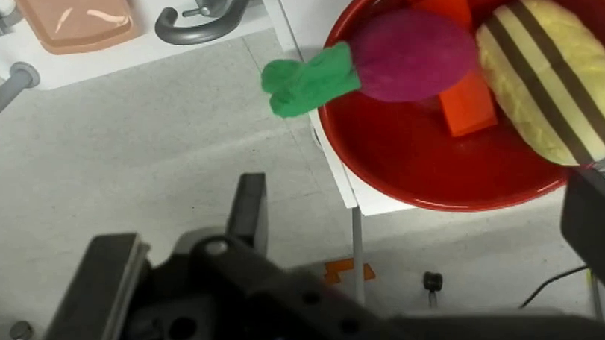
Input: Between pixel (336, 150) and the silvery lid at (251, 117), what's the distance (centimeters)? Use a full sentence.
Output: The camera can't see the silvery lid from here.
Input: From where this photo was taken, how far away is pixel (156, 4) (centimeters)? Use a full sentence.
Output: Measured from the camera, pixel (156, 4) is 72.7 centimetres away.
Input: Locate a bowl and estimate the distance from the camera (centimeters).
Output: (402, 159), 34.0 centimetres
